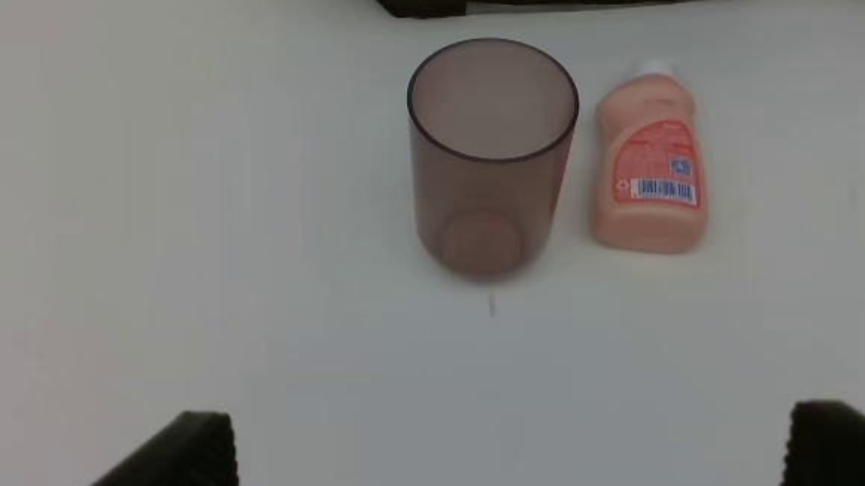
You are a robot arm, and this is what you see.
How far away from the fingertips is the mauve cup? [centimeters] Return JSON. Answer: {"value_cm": 26.4}
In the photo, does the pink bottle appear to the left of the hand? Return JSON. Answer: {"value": false}
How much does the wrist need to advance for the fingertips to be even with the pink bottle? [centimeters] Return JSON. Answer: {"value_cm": 28.2}
